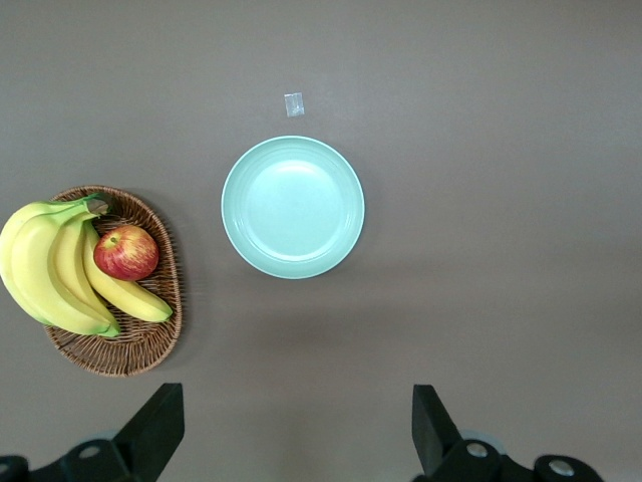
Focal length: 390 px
direct distance the plate at pixel (293, 206)–the brown wicker basket at pixel (143, 343):
31 centimeters
the plate at pixel (293, 206) width estimate:
20 centimeters
the brown wicker basket at pixel (143, 343) distance to camera:
59 centimeters
